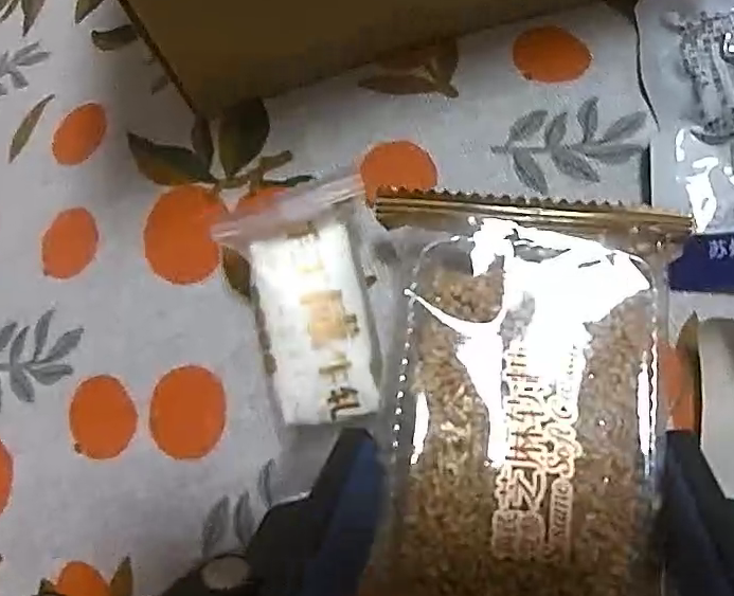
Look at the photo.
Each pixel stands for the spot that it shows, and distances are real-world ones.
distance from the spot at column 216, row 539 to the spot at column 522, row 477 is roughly 0.070 m
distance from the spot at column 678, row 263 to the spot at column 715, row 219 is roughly 0.013 m
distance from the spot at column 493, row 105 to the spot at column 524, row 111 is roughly 0.008 m
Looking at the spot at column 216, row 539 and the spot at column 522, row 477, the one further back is the spot at column 216, row 539.
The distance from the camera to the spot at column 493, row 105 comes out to 0.157 m.
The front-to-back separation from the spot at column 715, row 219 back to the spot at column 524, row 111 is 0.027 m.
